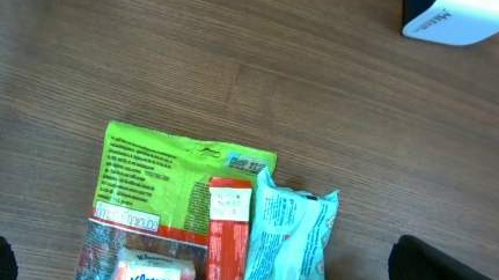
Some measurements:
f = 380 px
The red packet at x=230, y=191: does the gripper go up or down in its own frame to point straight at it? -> down
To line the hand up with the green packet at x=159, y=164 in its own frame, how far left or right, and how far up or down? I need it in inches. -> left by 1.3 in, then down by 3.2 in
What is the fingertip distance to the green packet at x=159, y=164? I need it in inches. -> 7.6 in
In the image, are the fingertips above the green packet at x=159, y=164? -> no
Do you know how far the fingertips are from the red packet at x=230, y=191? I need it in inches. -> 7.7 in
